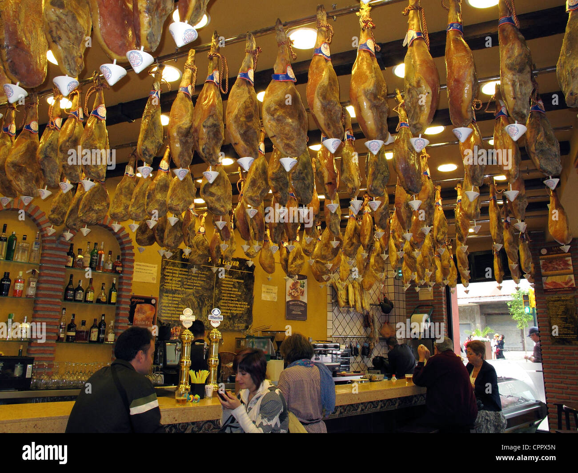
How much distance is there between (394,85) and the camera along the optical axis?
13.0 feet

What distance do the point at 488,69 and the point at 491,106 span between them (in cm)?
81

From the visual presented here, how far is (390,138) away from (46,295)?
190 inches

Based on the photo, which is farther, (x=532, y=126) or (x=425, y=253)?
(x=425, y=253)

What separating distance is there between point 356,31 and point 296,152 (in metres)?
1.58

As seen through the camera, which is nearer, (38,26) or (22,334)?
(38,26)

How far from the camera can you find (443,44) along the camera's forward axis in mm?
3176

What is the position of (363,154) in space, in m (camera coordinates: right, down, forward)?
(0.92, -1.02, 5.09)

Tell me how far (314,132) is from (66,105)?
105 inches

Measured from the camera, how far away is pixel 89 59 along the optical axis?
3.65 metres

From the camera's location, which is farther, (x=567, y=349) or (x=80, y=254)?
(x=567, y=349)

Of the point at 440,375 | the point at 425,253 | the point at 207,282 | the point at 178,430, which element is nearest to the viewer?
the point at 178,430

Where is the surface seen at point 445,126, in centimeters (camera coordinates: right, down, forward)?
(171, -121, 451)

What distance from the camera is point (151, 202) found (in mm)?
3500

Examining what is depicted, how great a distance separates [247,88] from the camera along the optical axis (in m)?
2.41

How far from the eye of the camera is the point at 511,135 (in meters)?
1.99

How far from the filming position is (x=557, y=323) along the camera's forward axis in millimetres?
8484

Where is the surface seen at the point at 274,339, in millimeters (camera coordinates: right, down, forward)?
(-279, 1992, 7957)

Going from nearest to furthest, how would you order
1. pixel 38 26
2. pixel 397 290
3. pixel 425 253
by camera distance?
pixel 38 26 < pixel 425 253 < pixel 397 290

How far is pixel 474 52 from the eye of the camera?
11.3 ft

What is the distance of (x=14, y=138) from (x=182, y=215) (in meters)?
1.71

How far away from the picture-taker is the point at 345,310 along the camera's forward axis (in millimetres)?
10250

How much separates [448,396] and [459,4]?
3.77m
